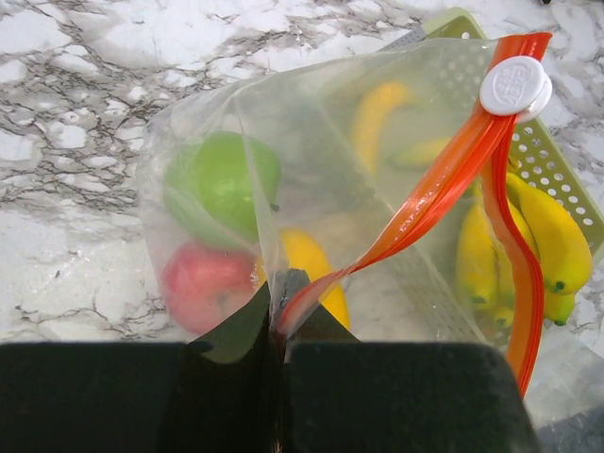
* **dist the point at [397, 299] to the point at [0, 301] (inches):** 13.7
* **farther from viewpoint the point at [94, 79] vs the point at [0, 301]:** point at [94, 79]
* **the point at [397, 299] depth (from camera) (inches):** 15.2
* **the point at [571, 378] z-depth (inches):** 17.4
* **measured depth of the point at [88, 234] (inches):** 12.1
* **the point at [175, 323]-the point at [237, 75] closer to camera:** point at [175, 323]
* **the point at [88, 234] to the point at [571, 378] straight line (inches):** 21.6
* **dist the point at [175, 323] to the point at [237, 75] (inches):** 9.6
